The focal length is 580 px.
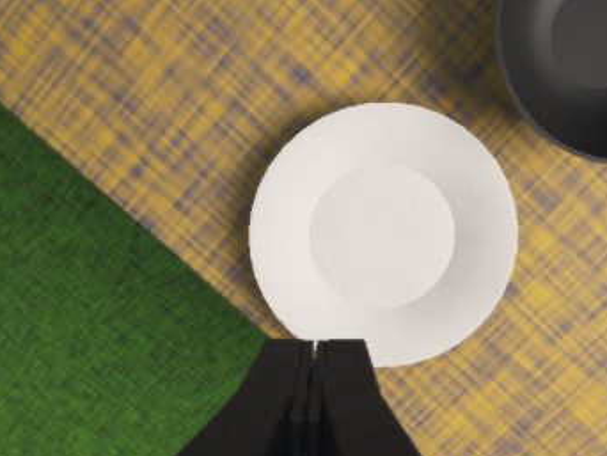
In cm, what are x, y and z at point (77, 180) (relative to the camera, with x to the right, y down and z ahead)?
(-39.7, -8.1, 106.1)

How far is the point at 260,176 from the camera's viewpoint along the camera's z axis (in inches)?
15.29

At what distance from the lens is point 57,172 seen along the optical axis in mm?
1062

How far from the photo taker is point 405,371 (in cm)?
40.1

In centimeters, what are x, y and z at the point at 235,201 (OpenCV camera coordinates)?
(-4.5, -1.7, 39.2)

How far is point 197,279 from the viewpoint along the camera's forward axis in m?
1.072

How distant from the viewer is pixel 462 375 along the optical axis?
1.307ft

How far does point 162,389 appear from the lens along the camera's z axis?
111.0cm

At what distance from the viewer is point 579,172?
0.372 metres

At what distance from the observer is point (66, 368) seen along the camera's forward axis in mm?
1118

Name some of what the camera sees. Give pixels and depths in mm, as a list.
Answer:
- plate (384, 231): 384 mm
